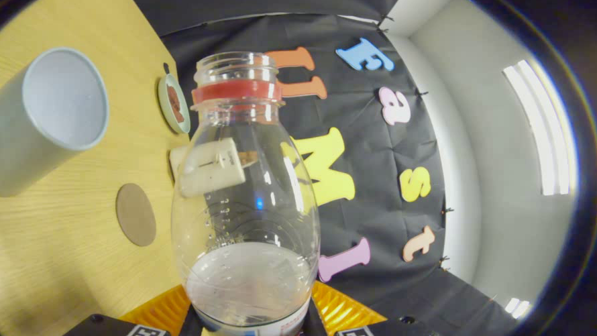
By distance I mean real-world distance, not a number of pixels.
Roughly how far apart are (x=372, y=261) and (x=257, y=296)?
1096 mm

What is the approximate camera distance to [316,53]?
1018 mm

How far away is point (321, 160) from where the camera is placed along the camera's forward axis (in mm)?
934

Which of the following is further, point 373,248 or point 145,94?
point 373,248

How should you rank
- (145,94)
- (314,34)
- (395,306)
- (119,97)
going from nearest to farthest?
(119,97) < (145,94) < (395,306) < (314,34)

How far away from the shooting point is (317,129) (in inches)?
37.29

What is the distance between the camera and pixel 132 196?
9.90 inches

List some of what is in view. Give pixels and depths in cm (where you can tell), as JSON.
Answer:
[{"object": "round brown coaster", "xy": [137, 214], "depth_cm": 24.7}, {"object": "wooden table", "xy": [38, 240]}, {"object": "pale mug", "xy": [28, 125]}, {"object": "small green dish", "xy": [172, 104]}]

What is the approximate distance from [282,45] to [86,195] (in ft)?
3.61

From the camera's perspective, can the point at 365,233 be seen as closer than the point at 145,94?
No

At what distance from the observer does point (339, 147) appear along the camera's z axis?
0.98 m

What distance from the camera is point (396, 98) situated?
117.7cm

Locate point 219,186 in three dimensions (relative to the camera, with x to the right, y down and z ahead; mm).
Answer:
(-27, 7, 70)

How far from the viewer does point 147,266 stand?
0.712ft

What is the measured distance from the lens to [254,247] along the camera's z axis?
71 mm

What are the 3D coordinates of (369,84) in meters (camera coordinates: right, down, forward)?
(0.419, -0.536, 1.113)

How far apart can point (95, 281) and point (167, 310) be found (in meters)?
0.15

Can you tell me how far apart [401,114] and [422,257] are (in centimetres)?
98.1
